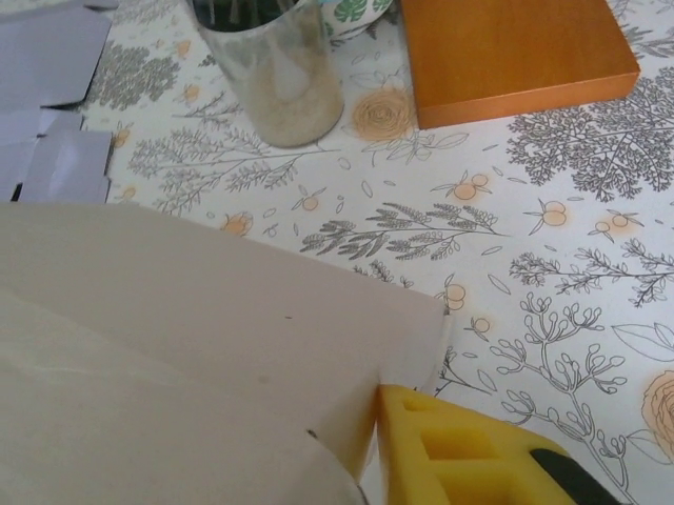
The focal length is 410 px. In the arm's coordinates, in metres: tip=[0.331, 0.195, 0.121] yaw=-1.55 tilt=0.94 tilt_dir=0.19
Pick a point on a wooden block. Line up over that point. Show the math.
Wooden block: pixel (490, 58)
Going straight down, the gripper lands at: (345, 408)
Error right in the image ≈ 0.075 m
Error up in the image ≈ 0.204 m
Image right, in the arm's axes = (cos(yaw), sin(yaw)) = (cos(-1.55), sin(-1.55)) = (0.021, -1.000)
Image up, in the arm's axes = (-sin(yaw), cos(yaw)) = (1.000, 0.021)
Move = error right × image right + error up × image up = 0.075 × (0.021, -1.000) + 0.204 × (1.000, 0.021) = (0.206, -0.071) m
New position = tip + move = (0.331, 0.195) + (0.206, -0.071) = (0.537, 0.124) m
Distance to move = √(0.206² + (-0.071)²) = 0.218 m
Lined up before moving (within 0.02 m)? 0.218 ≥ 0.02, so no
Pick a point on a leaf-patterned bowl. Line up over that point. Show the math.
Leaf-patterned bowl: pixel (348, 18)
Going straight down, the gripper lands at: (345, 408)
Error right in the image ≈ -0.007 m
Error up in the image ≈ 0.245 m
Image right, in the arm's axes = (cos(yaw), sin(yaw)) = (cos(-1.55), sin(-1.55)) = (0.021, -1.000)
Image up, in the arm's axes = (-sin(yaw), cos(yaw)) = (1.000, 0.021)
Move = error right × image right + error up × image up = -0.007 × (0.021, -1.000) + 0.245 × (1.000, 0.021) = (0.245, 0.012) m
New position = tip + move = (0.331, 0.195) + (0.245, 0.012) = (0.576, 0.207) m
Distance to move = √(0.245² + 0.012²) = 0.245 m
Lined up before moving (within 0.02 m)? 0.245 ≥ 0.02, so no
